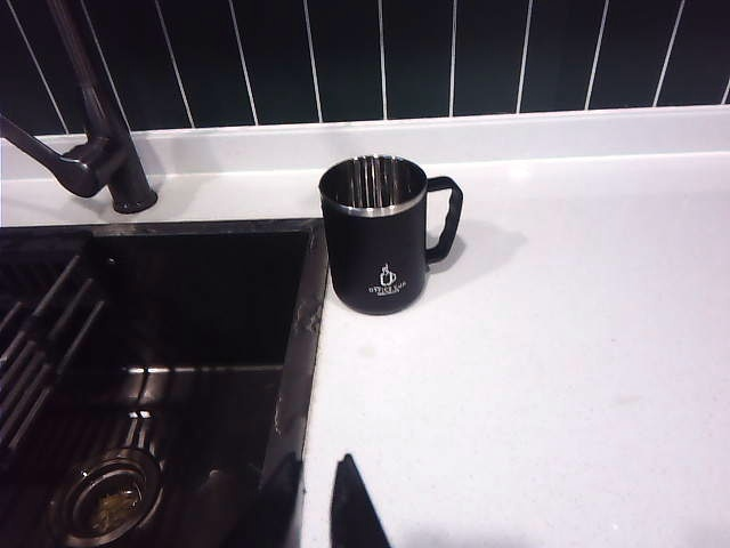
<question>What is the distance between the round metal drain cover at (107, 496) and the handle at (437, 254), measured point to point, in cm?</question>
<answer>roughly 43.7 centimetres</answer>
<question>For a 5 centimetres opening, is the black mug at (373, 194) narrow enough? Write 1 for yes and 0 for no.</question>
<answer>0</answer>
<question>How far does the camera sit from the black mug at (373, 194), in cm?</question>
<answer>roughly 44.7 centimetres</answer>
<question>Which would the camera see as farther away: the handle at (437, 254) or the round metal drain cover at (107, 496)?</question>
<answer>the round metal drain cover</answer>
